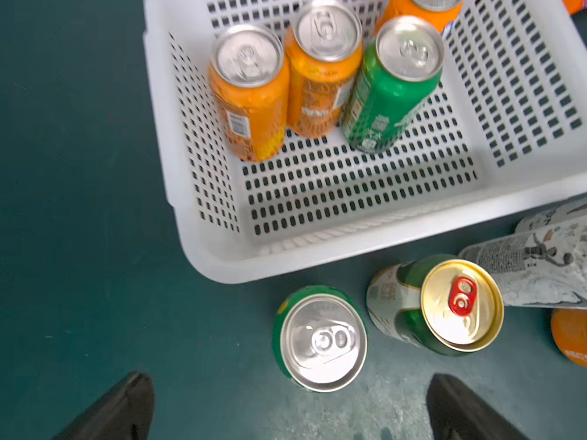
1. Okay so which is closer to the fingers, the gold-topped can at [462, 305] or the green can at [323, 340]?
green can
